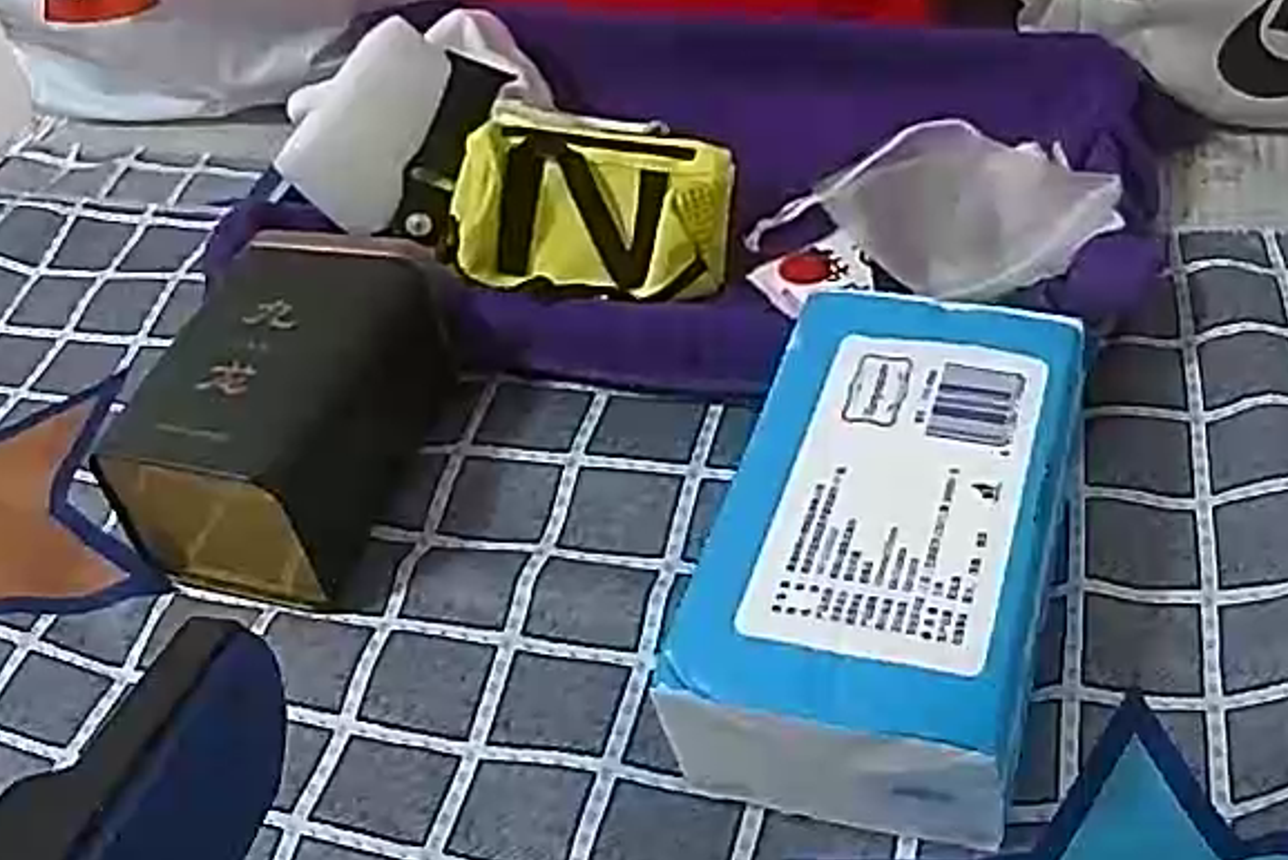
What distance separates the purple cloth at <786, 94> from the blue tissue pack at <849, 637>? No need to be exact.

about 34 centimeters

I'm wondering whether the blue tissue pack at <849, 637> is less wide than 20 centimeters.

yep

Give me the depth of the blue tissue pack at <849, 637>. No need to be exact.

about 34 centimeters

